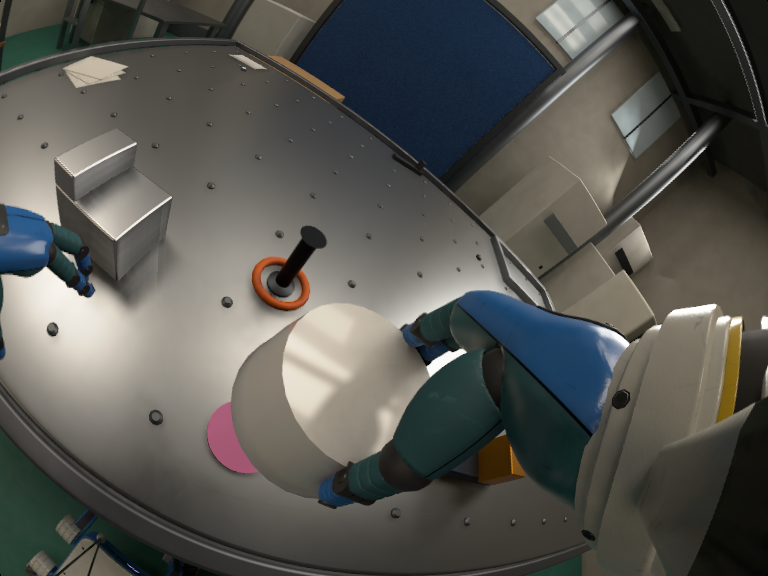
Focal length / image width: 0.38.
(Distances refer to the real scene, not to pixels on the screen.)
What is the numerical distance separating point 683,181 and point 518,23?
4297 millimetres

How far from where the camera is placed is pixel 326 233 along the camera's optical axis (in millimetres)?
749

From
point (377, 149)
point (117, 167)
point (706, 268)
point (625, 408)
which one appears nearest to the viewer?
point (625, 408)

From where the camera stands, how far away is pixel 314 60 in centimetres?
256.7

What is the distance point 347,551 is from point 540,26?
16.078 feet

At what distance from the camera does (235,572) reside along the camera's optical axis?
18.9cm

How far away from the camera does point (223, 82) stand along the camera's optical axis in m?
0.876

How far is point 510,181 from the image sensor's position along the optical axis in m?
3.918

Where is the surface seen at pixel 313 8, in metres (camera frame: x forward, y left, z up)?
(2.568, 0.975, 3.867)

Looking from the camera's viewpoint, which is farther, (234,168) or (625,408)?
(234,168)

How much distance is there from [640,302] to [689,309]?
254.3cm

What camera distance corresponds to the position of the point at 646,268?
10.800 feet

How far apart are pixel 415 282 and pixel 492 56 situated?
10.133ft

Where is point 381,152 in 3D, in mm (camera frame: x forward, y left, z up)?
(1484, 14, 753)

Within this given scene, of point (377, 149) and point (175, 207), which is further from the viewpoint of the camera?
point (377, 149)

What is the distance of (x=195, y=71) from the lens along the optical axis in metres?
0.792

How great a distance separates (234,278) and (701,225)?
18.930 feet

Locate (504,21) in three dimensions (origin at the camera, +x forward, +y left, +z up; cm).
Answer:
(198.1, -130.9, 289.6)

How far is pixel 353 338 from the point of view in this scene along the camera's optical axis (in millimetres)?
160

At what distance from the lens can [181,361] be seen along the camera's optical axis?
1.134 ft

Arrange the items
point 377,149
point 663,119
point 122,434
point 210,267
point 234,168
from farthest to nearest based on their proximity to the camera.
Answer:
1. point 663,119
2. point 377,149
3. point 234,168
4. point 210,267
5. point 122,434

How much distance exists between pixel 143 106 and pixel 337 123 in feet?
3.300

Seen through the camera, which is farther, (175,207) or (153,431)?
(175,207)
